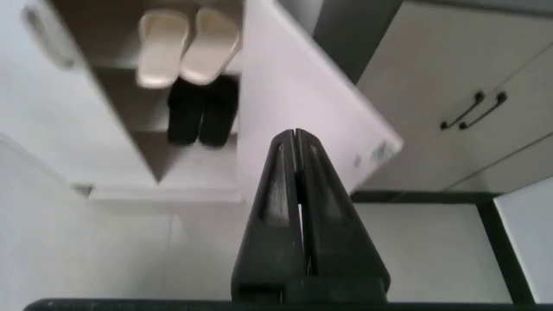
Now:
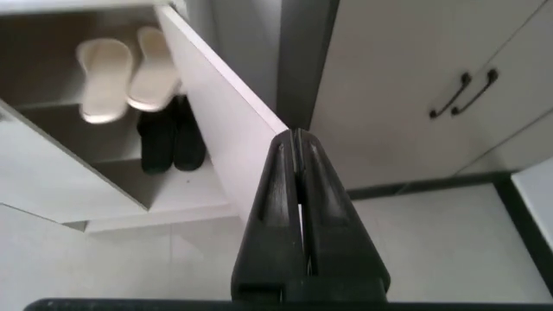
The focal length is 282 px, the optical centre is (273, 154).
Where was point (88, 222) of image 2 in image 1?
[93, 187]
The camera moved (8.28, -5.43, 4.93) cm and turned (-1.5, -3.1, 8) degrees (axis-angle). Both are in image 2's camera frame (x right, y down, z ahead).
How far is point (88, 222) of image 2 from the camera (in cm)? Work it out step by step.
In image 1: (93, 187)
Lens distortion: small
With the camera's turn undone = (93, 187) rotated by (1.5, 3.1, -8) degrees = (120, 201)
Parallax in x = 120 - 88 = 32 px
Pixels from centre = 120 - 273 = -153 px
Depth = (focal length × move right - pixels from centre × move ahead) / parallax = (282 × 8.28 - (-153) × 4.93) / 32 = (2334.96 - (-754.29)) / 32 = 3089.25 / 32 = 96.5 cm
